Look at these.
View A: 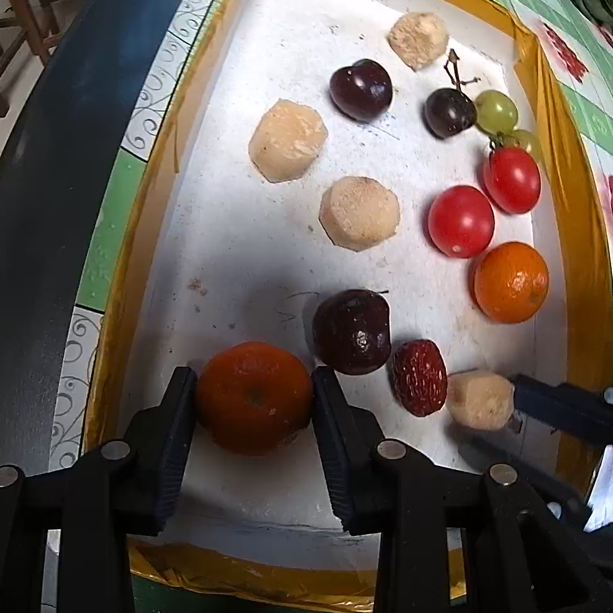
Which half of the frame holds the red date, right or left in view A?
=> Right.
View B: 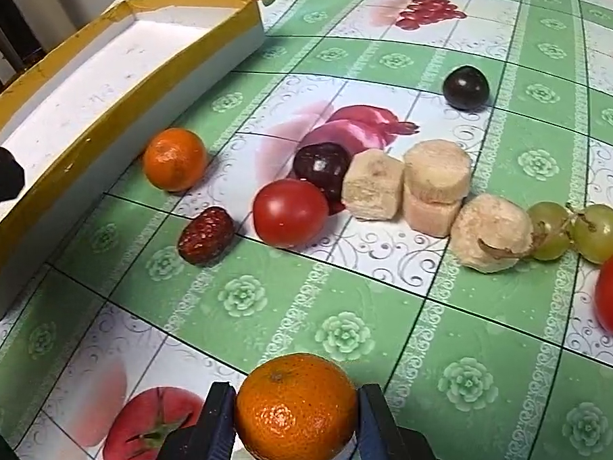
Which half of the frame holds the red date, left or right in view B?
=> Left.
